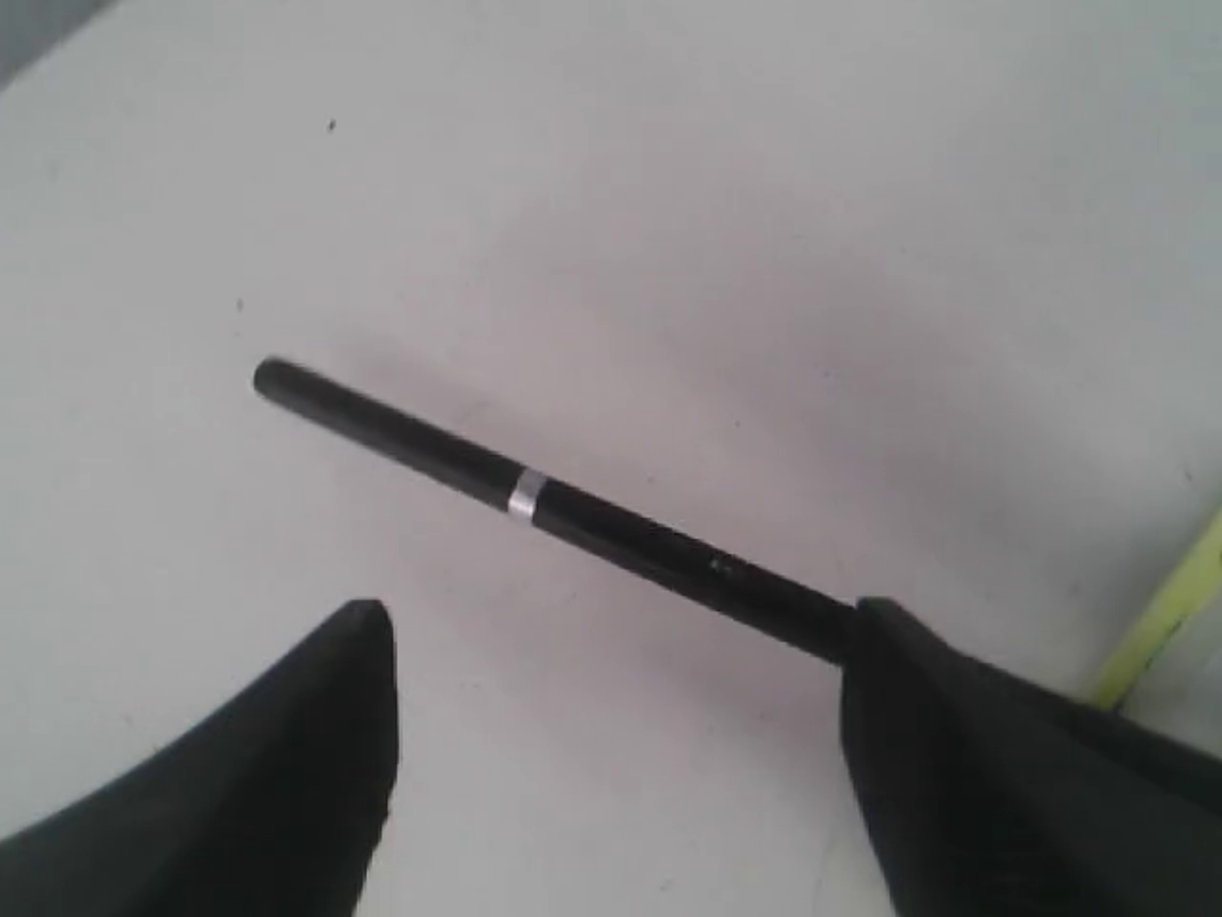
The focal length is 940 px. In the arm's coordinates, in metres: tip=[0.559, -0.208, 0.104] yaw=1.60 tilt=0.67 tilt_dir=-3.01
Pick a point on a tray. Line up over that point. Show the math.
Tray: pixel (1159, 616)
Where the gripper would land: (648, 684)
Error right in the picture ≈ 0.100 m
Error up in the picture ≈ 0.013 m
Picture right, in the arm's axes = (cos(yaw), sin(yaw)) = (cos(1.60), sin(1.60)) = (-0.029, 1.000)
Picture up, in the arm's axes = (-sin(yaw), cos(yaw)) = (-1.000, -0.029)
Move = error right × picture right + error up × picture up = 0.100 × (-0.029, 1.000) + 0.013 × (-1.000, -0.029) = (-0.016, 0.100) m
New position = tip + move = (0.559, -0.208) + (-0.016, 0.100) = (0.543, -0.108) m
Distance to move = √((-0.016)² + 0.100²) = 0.101 m
Already lined up (within 0.02 m)? 0.101 ≥ 0.02, so no
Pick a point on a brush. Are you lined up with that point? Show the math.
Brush: pixel (613, 530)
Where the gripper would land: (648, 684)
Error right in the picture ≈ -0.005 m
Error up in the picture ≈ 0.026 m
Picture right, in the arm's axes = (cos(yaw), sin(yaw)) = (cos(1.60), sin(1.60)) = (-0.029, 1.000)
Picture up, in the arm's axes = (-sin(yaw), cos(yaw)) = (-1.000, -0.029)
Move = error right × picture right + error up × picture up = -0.005 × (-0.029, 1.000) + 0.026 × (-1.000, -0.029) = (-0.026, -0.006) m
New position = tip + move = (0.559, -0.208) + (-0.026, -0.006) = (0.533, -0.214) m
Distance to move = √((-0.026)² + (-0.006)²) = 0.027 m
Lined up (within 0.02 m)? 0.027 ≥ 0.02, so no
